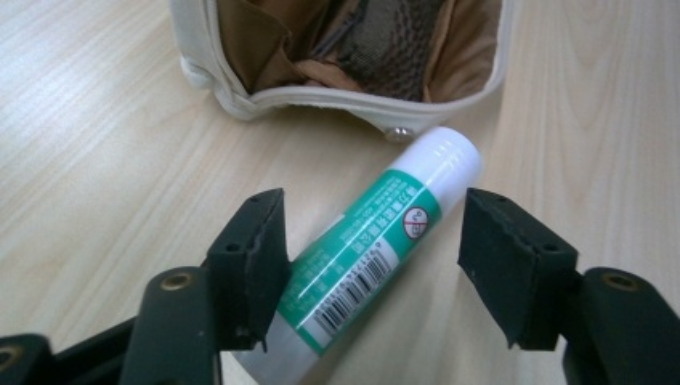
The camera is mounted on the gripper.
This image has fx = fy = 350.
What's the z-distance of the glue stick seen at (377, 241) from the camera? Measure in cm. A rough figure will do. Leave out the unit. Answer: 10
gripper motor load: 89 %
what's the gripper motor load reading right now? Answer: the gripper motor load is 89 %.
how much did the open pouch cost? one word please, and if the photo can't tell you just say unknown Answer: unknown
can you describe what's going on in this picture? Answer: a black two-fingered gripper is positioned around a green and white glue stick lying on a light wood-grain surface. just behind it is an open pale pouch with a brown lining.
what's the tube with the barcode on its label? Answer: looks like a glue stick
